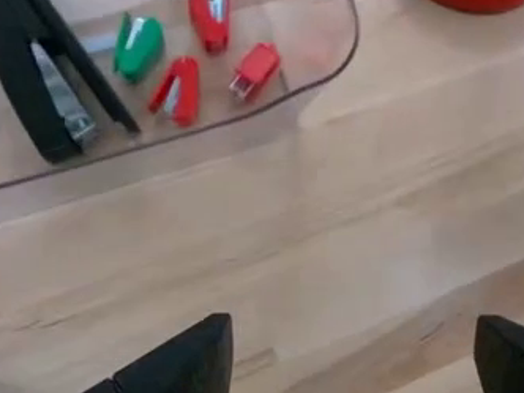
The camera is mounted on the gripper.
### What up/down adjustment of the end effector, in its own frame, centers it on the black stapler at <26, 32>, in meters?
up by 0.076

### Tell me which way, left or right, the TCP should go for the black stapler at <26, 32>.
left

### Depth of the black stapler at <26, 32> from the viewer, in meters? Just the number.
0.281

